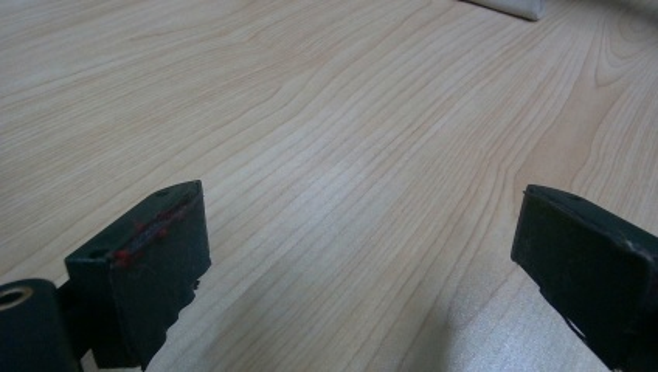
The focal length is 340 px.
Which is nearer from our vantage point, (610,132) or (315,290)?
(315,290)

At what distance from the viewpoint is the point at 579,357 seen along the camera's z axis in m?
0.107

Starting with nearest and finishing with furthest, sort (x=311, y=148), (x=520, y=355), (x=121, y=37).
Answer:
(x=520, y=355) → (x=311, y=148) → (x=121, y=37)

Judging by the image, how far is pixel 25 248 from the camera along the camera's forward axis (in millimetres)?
117

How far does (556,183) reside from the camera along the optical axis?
0.152 m

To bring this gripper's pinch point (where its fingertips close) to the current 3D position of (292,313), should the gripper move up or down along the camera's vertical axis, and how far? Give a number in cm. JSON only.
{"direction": "down", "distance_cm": 3.4}

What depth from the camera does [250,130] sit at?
160 millimetres

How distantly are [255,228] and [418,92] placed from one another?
119 millimetres

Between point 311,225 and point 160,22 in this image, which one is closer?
point 311,225

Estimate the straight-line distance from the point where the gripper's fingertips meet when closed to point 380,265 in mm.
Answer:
25

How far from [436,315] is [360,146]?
8.0 centimetres

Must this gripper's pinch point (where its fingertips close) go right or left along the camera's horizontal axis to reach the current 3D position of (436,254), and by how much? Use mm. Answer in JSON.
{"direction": "right", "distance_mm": 31}

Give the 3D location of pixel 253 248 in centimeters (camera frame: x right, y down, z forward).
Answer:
(-2.8, 2.3, 12.3)

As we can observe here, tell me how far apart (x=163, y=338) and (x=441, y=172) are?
0.124 meters

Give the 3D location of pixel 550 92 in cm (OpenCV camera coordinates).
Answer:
(12.9, -5.5, 19.5)

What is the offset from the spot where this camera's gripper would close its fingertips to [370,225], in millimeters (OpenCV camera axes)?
(6, 8, 19)

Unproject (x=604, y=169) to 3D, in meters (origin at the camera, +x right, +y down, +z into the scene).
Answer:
(0.131, -0.008, 0.159)

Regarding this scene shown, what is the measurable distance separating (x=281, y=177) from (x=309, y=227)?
1.07 inches

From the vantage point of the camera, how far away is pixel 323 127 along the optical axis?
164mm

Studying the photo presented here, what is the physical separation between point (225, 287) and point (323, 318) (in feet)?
0.113

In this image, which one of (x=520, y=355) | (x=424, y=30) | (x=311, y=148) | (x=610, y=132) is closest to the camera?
(x=520, y=355)

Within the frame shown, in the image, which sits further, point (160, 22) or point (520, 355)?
point (160, 22)

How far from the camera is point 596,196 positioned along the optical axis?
0.149 meters

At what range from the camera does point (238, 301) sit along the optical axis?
111 millimetres

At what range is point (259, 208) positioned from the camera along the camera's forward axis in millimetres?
134

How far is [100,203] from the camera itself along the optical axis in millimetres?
130

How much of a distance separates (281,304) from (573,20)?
0.968ft
